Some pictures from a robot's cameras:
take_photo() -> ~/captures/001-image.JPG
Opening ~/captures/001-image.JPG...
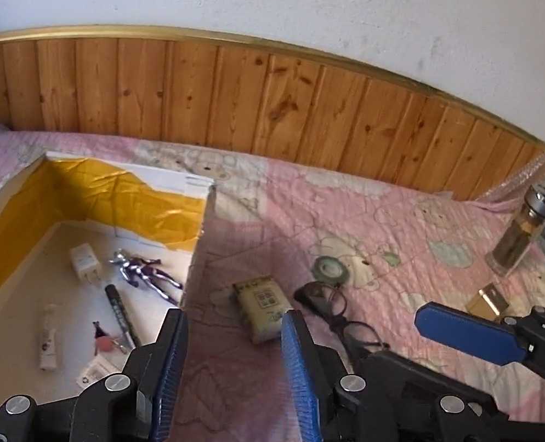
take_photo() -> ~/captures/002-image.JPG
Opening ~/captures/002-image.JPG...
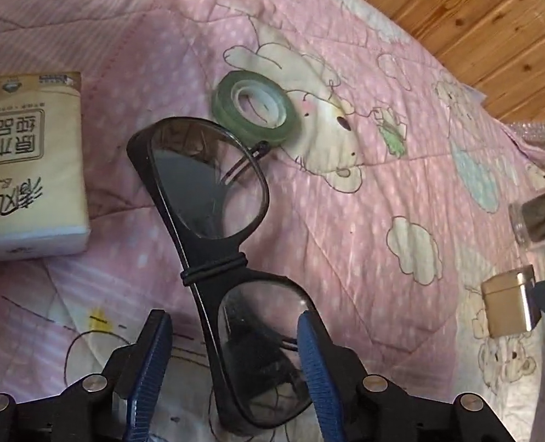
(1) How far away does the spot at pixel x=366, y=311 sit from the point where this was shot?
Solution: 17.5 cm
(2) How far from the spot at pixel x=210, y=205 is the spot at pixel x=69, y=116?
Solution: 7.0 cm
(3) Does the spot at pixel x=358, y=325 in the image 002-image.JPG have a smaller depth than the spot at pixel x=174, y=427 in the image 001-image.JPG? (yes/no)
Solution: yes
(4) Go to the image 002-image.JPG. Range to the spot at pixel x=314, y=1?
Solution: 27.9 cm
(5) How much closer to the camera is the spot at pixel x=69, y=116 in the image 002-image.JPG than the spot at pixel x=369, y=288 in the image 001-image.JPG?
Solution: 35.0 cm
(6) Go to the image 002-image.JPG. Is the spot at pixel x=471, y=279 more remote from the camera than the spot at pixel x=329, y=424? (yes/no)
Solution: yes
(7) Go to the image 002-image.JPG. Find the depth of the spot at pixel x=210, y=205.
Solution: 14.4 cm
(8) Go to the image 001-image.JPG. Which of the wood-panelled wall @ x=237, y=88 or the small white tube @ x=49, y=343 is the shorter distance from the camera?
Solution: the small white tube
